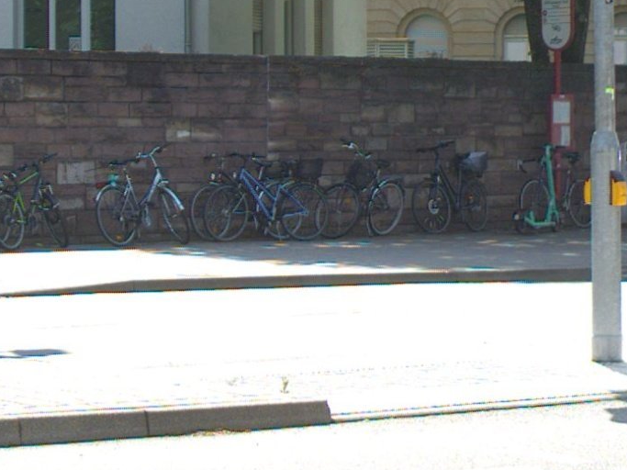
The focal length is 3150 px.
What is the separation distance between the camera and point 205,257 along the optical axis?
1363 inches

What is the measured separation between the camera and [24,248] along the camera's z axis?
35117 mm

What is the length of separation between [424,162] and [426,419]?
25970 millimetres

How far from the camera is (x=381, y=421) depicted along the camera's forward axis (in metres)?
14.7

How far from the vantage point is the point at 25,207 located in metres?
34.8

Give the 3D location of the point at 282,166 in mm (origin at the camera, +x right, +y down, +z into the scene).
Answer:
(-389, -838, 38669)

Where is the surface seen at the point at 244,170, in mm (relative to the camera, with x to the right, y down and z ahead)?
(-833, -782, 38224)

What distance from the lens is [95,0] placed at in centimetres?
5426

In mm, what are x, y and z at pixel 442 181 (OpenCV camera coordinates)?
(1686, -694, 40951)

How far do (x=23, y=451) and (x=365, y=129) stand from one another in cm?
2657

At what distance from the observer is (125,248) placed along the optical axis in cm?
3642

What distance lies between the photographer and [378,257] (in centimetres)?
3555

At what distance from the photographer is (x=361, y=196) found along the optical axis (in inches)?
1540

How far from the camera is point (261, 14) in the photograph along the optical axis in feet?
166

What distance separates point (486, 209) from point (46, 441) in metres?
28.0
